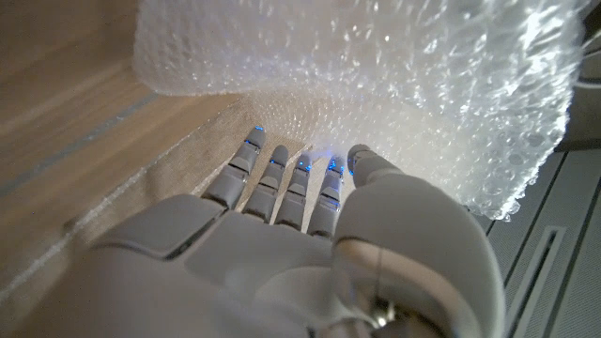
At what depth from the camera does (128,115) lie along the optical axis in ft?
0.84

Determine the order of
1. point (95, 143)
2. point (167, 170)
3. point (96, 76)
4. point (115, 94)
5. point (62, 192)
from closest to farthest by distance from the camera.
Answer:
point (96, 76)
point (115, 94)
point (95, 143)
point (62, 192)
point (167, 170)

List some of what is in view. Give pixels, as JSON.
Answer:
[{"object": "sheet", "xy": [377, 84]}]

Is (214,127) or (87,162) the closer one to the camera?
(87,162)

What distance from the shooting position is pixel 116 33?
15.2 centimetres

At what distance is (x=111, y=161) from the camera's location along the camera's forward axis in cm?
32.9

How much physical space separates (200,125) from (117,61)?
353 millimetres

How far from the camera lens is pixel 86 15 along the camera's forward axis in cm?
12.8

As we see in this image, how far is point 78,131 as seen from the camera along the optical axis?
0.22 metres

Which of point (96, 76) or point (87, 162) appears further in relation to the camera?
point (87, 162)

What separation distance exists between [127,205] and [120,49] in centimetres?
43.0

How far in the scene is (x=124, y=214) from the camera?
47.3 centimetres

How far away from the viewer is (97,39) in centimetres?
14.6

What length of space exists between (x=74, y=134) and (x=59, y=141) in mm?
12

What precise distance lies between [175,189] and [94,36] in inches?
16.77

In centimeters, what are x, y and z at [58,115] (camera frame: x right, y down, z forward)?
(-21.1, -4.9, 18.0)

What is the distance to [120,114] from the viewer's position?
242 mm

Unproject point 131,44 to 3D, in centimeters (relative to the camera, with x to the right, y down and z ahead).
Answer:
(-14.0, -9.9, 16.9)
